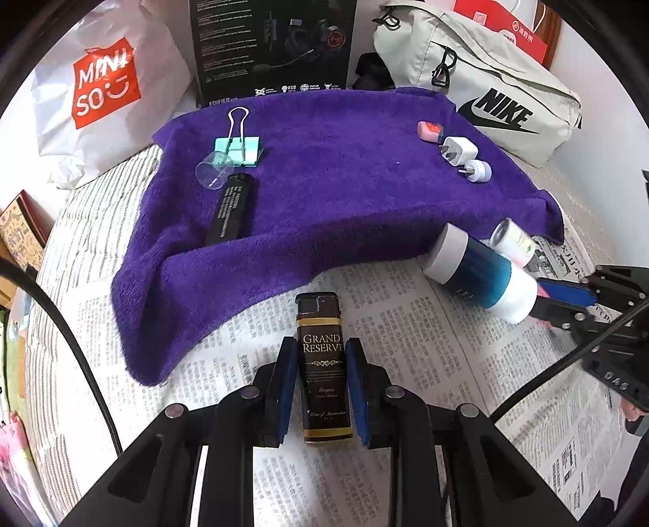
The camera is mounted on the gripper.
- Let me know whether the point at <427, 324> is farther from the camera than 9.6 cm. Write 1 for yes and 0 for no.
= 1
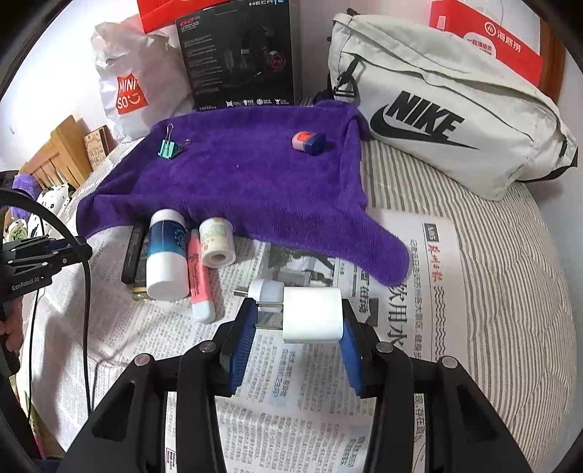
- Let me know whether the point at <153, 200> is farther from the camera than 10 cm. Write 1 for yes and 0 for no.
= 1
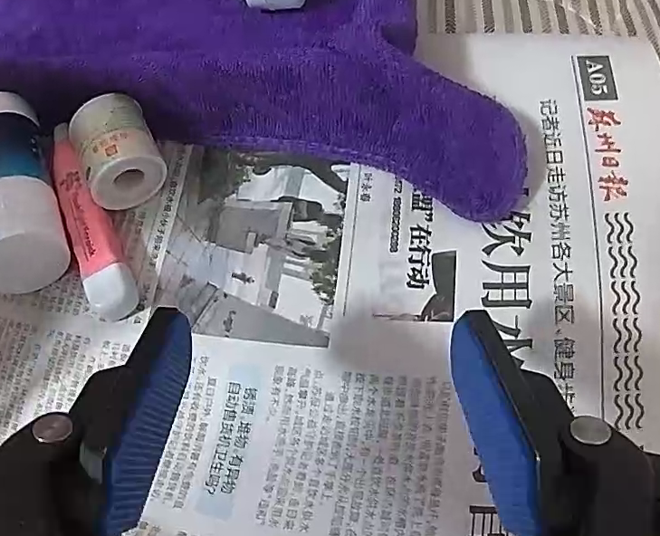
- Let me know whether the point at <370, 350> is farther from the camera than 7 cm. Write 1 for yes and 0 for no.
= 1
